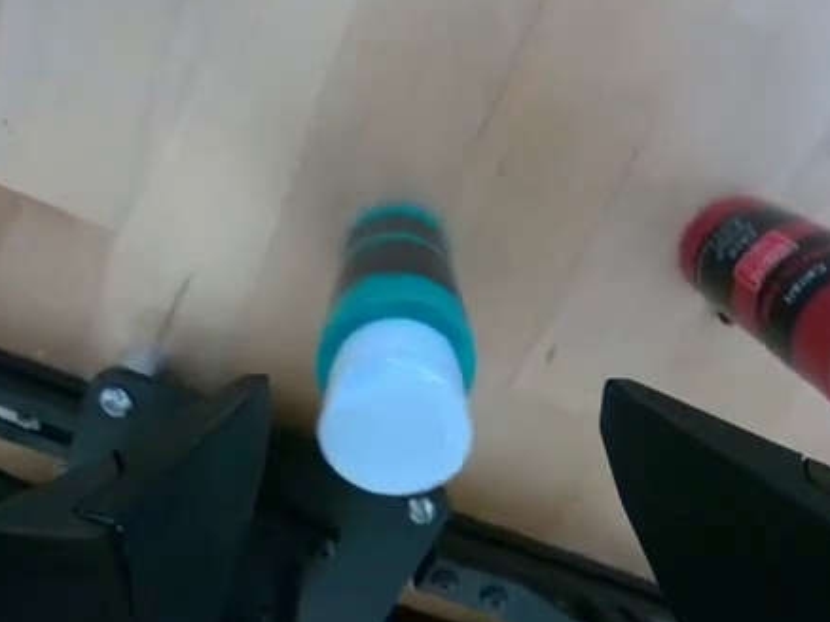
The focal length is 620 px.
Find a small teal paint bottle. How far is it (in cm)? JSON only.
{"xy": [398, 347], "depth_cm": 10.9}
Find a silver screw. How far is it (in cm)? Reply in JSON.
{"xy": [116, 404], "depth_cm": 19.1}
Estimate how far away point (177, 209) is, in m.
0.19
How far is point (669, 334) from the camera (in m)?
0.21
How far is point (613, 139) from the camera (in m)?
0.18
